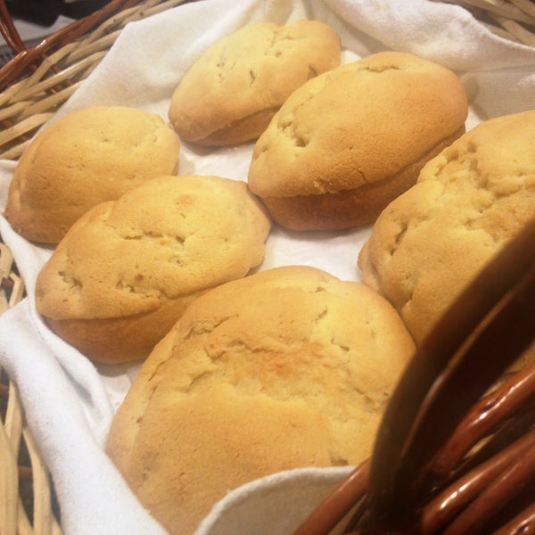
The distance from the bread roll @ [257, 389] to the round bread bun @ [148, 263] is 82 millimeters.
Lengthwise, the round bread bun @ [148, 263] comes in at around 98 millimeters.
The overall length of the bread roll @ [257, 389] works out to 107 millimeters.
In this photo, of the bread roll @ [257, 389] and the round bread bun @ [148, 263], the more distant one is the round bread bun.
